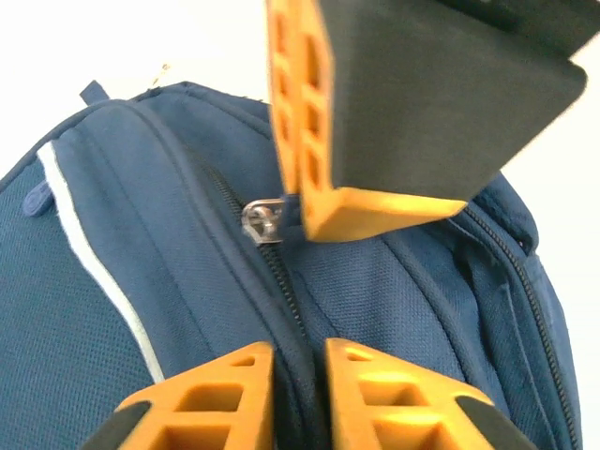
pixel (x=396, y=233) distance to camera:
12.3 cm.
further back: pixel (x=78, y=251) or pixel (x=485, y=309):
Pixel (x=78, y=251).
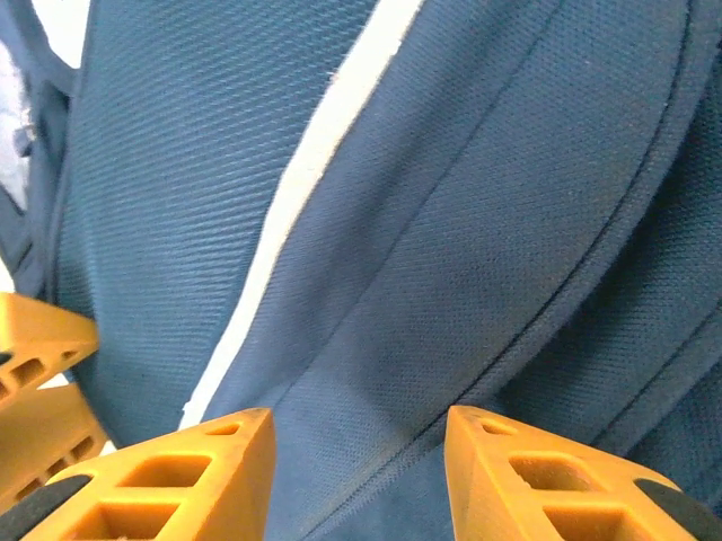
pixel (x=241, y=419) distance to camera:
8.4 cm.
further back: pixel (x=624, y=300) or pixel (x=373, y=480):
Pixel (x=373, y=480).
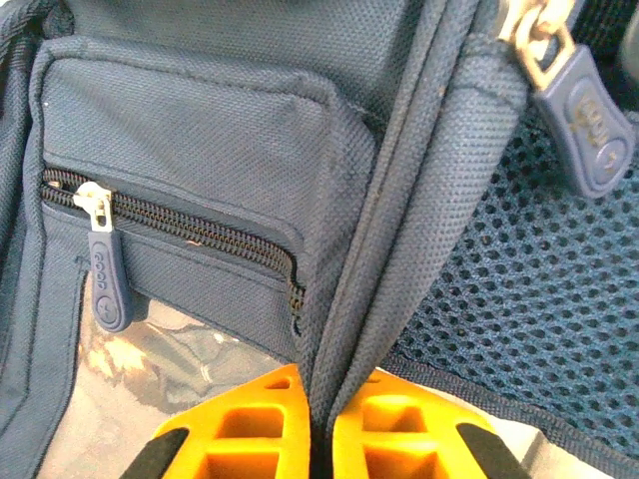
pixel (x=261, y=227) distance to camera:
12.4 cm.
further back: pixel (x=409, y=178) or pixel (x=154, y=423):
Pixel (x=154, y=423).
